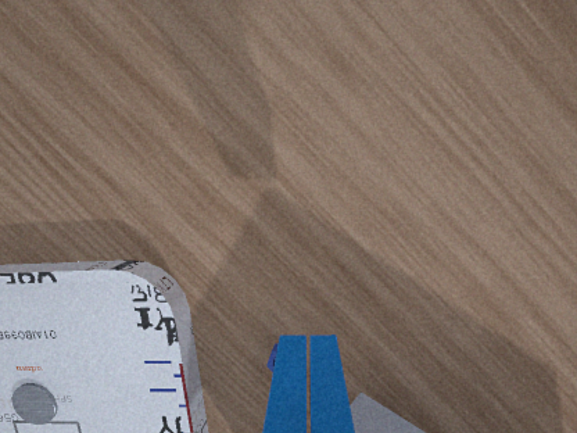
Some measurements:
Depth reading at the surface at [276, 188]? (Unit: centimeters)
~14.7 centimeters
Can you tell me which is farther away, the surface at [441, 60] or the coin at [35, 404]?
The coin at [35, 404]
Report the point-to-point distance between the coin at [35, 404] and the surface at [218, 283]. (Unit: centimeters)
~11.2 centimeters
depth from camera for the surface at [15, 3]
(Unit: centimeters)
~15.2 centimeters
Please identify which of the surface at [423, 72] and the surface at [218, 283] is nearest the camera.
The surface at [423, 72]
